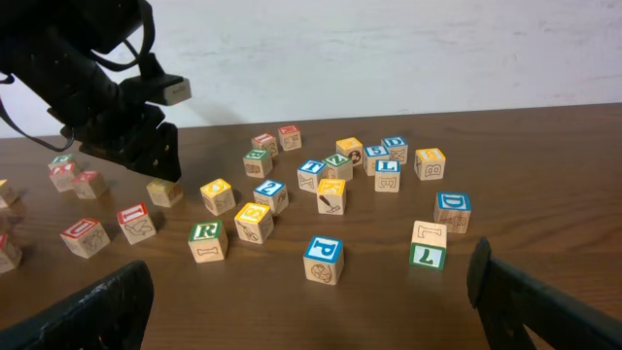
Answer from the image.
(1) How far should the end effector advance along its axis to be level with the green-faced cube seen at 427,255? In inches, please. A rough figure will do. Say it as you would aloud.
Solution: Six inches
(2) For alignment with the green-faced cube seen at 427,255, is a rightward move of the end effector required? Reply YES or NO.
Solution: YES
